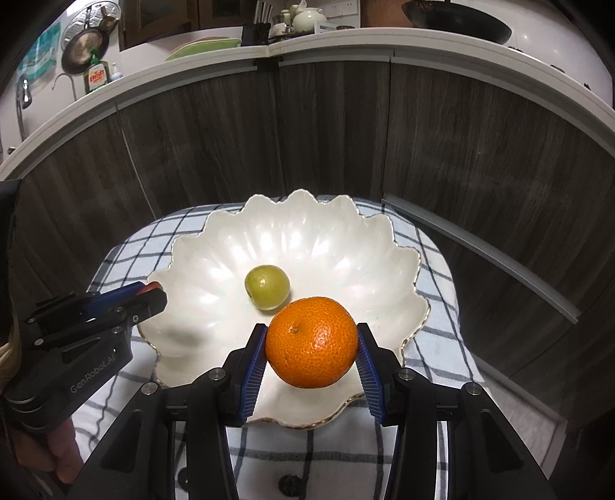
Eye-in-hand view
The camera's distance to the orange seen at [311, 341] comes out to 10 centimetres.
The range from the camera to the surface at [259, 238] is 32 centimetres.
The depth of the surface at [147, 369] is 21 centimetres.
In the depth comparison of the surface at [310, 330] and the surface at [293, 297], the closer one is the surface at [310, 330].
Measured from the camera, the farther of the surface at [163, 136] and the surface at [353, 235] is the surface at [163, 136].
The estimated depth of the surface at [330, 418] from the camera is 12 centimetres.
